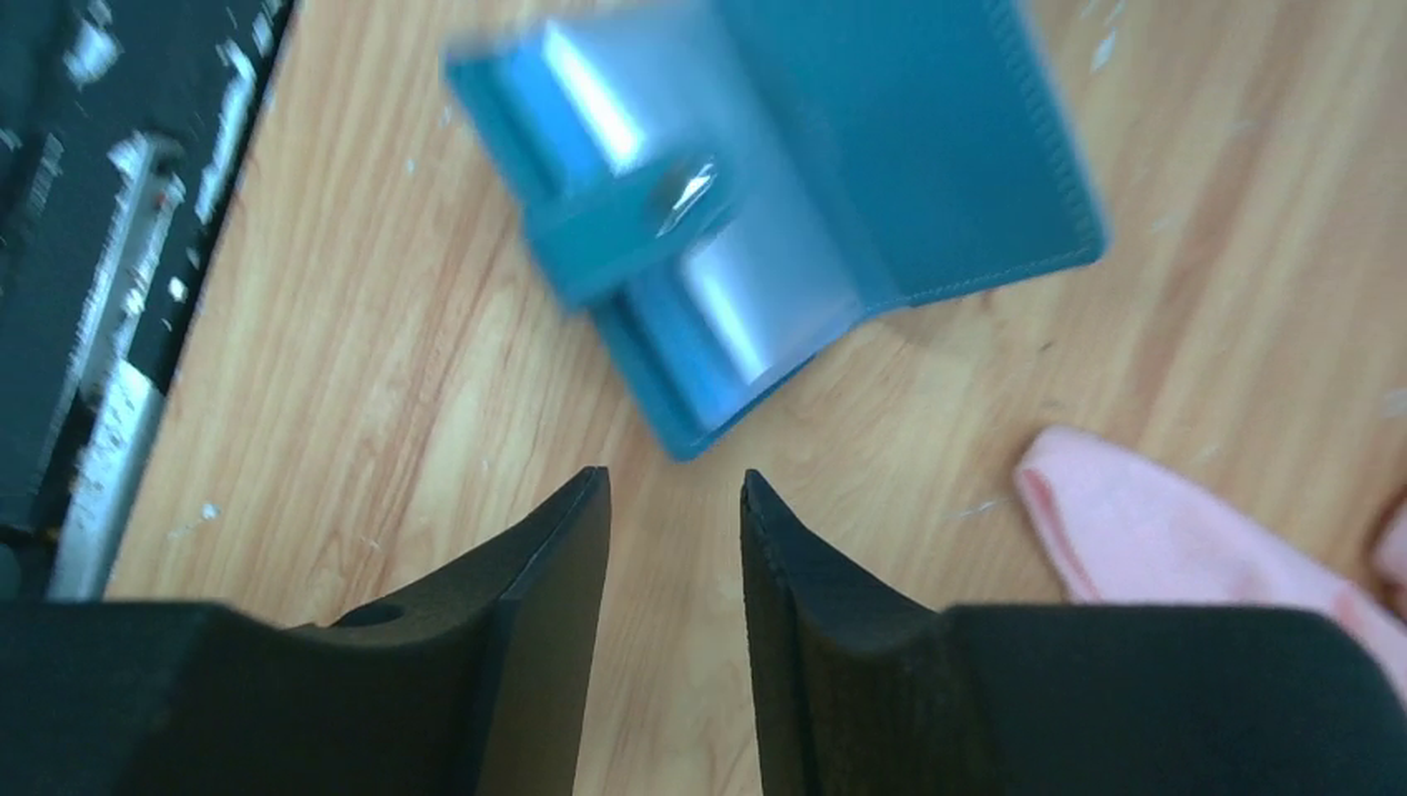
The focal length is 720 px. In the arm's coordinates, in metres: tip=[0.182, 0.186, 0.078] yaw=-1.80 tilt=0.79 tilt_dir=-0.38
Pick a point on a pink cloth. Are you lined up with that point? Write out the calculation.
Pink cloth: pixel (1145, 539)
Where the gripper would land if lowered vertically: (644, 443)
Gap right in the image ≈ 0.155 m
Gap up in the image ≈ -0.031 m
Image right, in the arm's axes = (cos(yaw), sin(yaw)) = (cos(-1.80), sin(-1.80)) = (-0.227, -0.974)
Image up, in the arm's axes = (-sin(yaw), cos(yaw)) = (0.974, -0.227)
Move = gap right * image right + gap up * image up = 0.155 * (-0.227, -0.974) + (-0.031) * (0.974, -0.227) = (-0.065, -0.144) m
Goal = tip + move = (0.182, 0.186) + (-0.065, -0.144) = (0.117, 0.042) m
Distance to move = sqrt((-0.065)^2 + (-0.144)^2) = 0.158 m
Lined up (within 0.02 m)? 0.158 >= 0.02, so no
